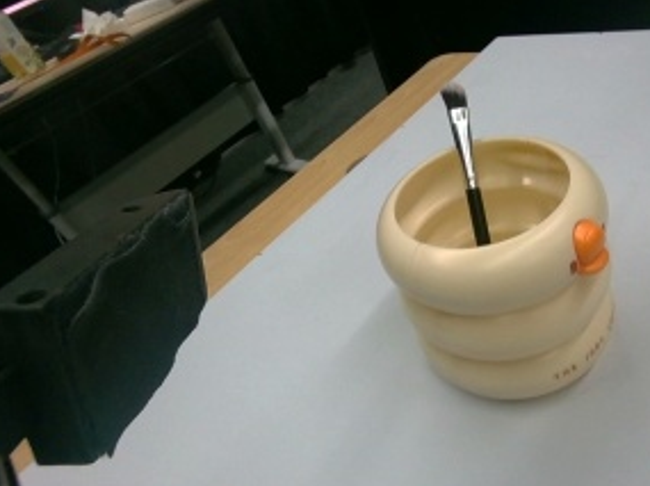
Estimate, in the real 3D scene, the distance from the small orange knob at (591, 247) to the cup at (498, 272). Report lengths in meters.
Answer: That's roughly 0.036 m.
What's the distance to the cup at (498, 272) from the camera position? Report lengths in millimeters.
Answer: 189 mm, roughly.
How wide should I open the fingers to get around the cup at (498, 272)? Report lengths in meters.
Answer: Something like 0.120 m.
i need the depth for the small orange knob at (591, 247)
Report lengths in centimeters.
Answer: The depth is 18.6 cm.
